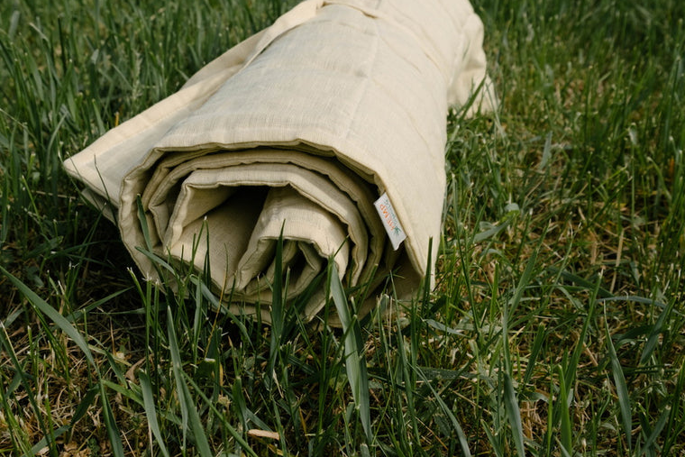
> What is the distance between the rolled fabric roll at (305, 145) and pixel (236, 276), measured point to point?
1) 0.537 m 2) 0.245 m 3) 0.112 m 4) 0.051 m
3) 0.112 m
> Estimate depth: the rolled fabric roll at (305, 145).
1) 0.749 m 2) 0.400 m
1) 0.749 m
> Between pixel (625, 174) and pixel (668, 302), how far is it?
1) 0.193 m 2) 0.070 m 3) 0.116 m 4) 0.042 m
1) 0.193 m
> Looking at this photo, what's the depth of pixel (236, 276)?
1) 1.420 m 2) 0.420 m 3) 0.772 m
3) 0.772 m
